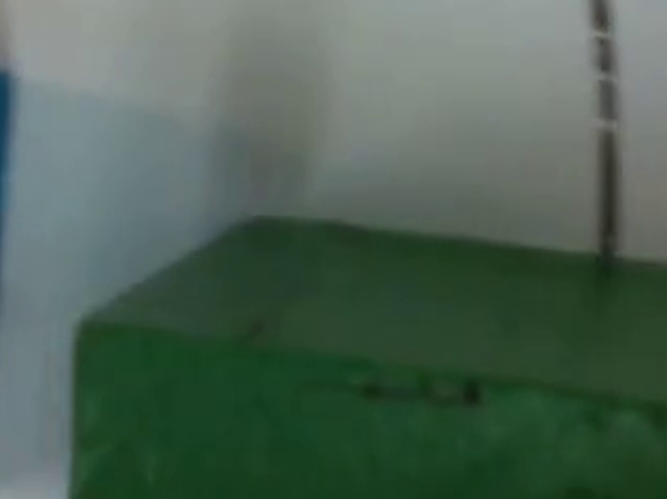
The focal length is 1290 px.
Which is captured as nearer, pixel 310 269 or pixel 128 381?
pixel 128 381

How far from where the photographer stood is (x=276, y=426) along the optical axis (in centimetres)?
9.5

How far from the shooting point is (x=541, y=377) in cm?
9.2

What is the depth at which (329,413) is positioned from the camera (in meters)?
0.094

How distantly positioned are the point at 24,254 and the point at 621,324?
0.244 feet

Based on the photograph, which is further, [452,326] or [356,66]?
[356,66]

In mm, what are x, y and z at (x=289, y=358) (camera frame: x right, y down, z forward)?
(-3, 8, 94)

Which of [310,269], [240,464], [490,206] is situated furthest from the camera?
[490,206]

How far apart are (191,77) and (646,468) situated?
2.94 inches

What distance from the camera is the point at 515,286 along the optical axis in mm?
122

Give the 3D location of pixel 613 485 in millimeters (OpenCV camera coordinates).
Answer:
(20, 17, 92)

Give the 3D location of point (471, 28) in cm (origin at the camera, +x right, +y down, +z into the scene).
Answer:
(1.5, -2.4, 13.9)

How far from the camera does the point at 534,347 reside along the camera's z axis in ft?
0.331

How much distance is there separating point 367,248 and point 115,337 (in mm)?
42

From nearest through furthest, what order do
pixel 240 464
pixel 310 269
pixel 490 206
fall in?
1. pixel 240 464
2. pixel 310 269
3. pixel 490 206

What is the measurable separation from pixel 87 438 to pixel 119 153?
0.057 meters

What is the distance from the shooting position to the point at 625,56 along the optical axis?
13.6 centimetres

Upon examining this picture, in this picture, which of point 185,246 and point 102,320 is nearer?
point 102,320

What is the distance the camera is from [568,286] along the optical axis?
0.124m

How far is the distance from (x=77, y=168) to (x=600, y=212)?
60 millimetres

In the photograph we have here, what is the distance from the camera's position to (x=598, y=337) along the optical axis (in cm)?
10.6

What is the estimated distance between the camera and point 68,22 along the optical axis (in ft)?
0.483

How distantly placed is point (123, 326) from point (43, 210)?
0.059 m
